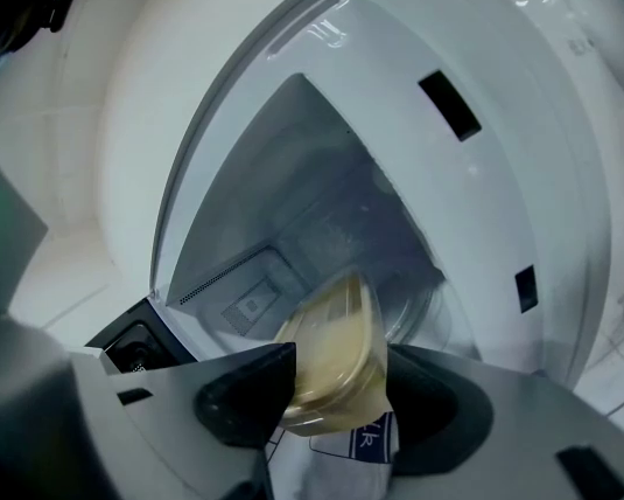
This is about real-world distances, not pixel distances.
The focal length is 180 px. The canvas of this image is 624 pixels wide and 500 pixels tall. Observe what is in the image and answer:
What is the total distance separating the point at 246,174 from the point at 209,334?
0.758 ft

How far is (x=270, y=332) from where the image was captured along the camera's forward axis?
12.20 inches

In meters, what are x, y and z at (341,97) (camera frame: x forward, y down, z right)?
(0.050, -0.052, 0.008)

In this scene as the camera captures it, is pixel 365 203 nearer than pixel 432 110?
No

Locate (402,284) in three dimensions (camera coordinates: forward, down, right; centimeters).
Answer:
(19.6, 4.2, 11.1)

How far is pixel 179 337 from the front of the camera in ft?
0.647

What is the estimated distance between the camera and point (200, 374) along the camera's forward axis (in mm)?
49

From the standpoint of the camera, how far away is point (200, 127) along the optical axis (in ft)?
0.246

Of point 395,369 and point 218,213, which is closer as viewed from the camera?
point 395,369

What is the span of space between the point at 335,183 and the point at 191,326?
1.054ft

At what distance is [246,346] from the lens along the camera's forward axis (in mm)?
270

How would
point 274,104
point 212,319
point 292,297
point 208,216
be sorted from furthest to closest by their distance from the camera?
point 292,297 → point 212,319 → point 208,216 → point 274,104

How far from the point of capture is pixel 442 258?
0.180 feet

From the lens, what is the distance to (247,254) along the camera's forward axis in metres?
0.344

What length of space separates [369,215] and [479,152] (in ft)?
0.926

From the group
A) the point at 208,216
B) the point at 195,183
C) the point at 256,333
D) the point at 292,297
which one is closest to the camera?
the point at 195,183

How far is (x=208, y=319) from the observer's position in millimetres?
238

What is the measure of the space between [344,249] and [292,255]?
129mm

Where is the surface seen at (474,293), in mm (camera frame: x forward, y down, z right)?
(53, 17, 65)

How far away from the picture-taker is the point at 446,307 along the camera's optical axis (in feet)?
0.404

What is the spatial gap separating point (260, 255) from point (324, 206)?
16.9 centimetres

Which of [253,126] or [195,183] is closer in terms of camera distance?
[253,126]

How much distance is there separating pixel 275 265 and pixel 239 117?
1.165 ft
